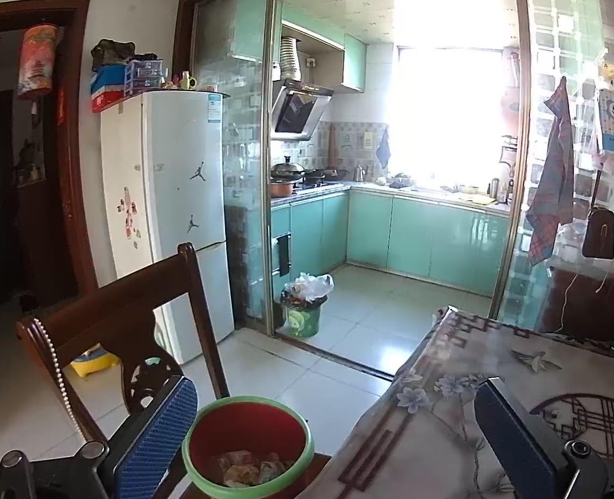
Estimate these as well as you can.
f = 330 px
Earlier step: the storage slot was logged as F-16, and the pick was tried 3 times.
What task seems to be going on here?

The gripper may be about to handle something at the table or the bucket beside it, but the exact task isn't clear.

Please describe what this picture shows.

A gripper is held near a patterned tablecloth, a dark wooden chair and a red-and-green bucket, with a white fridge and a kitchen with green cabinets behind them.

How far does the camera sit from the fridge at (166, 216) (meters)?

Approx. 1.49 metres.

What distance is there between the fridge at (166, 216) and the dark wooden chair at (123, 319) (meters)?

Approx. 1.04 metres.

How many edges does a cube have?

A cube has 12 edges.

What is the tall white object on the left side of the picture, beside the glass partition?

A fridge

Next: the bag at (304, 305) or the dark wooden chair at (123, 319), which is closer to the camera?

The dark wooden chair.

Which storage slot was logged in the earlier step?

F-16

